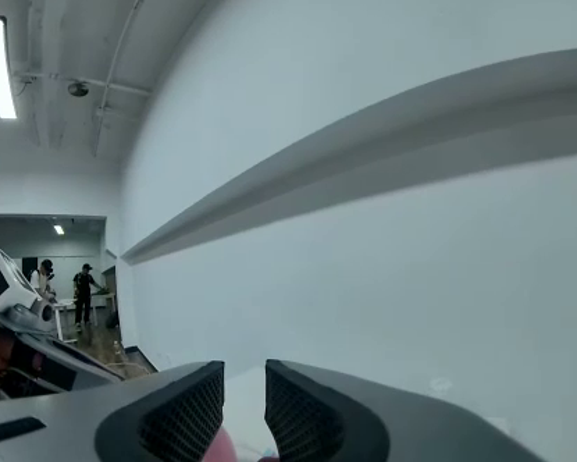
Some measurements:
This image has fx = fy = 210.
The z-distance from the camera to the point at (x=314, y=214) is 71.6 centimetres.
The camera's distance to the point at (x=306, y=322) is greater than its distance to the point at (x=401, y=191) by 13.2 centimetres.
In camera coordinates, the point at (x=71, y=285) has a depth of 314.2 centimetres.
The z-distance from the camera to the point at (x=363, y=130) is 55.0 centimetres.
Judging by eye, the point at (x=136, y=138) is 209.3 centimetres from the camera.
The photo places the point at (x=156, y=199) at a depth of 135.1 centimetres.
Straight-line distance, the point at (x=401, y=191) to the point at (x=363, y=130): 18.6 centimetres.
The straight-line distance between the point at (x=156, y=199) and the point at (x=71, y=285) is 455.9 centimetres.
